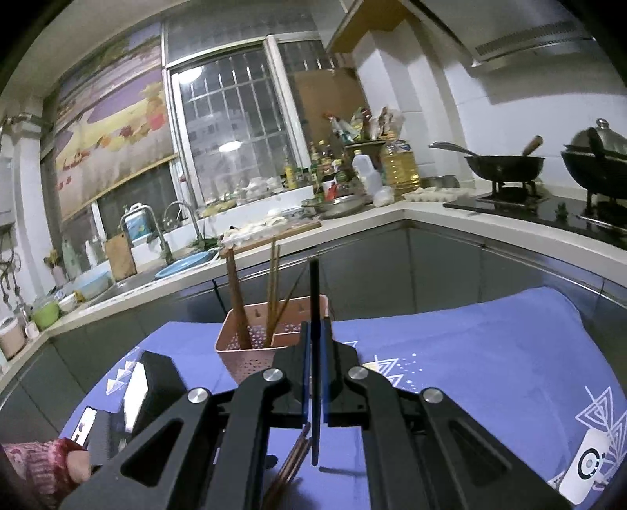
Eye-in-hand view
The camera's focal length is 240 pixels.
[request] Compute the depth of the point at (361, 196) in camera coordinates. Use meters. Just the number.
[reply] 1.037
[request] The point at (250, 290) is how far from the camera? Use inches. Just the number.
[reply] 32.3
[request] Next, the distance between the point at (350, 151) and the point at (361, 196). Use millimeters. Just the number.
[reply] 300
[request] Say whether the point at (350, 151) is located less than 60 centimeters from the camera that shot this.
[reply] No.
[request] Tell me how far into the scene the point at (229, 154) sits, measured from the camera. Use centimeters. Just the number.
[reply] 134.9
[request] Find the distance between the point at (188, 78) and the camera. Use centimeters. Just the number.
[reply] 110.5
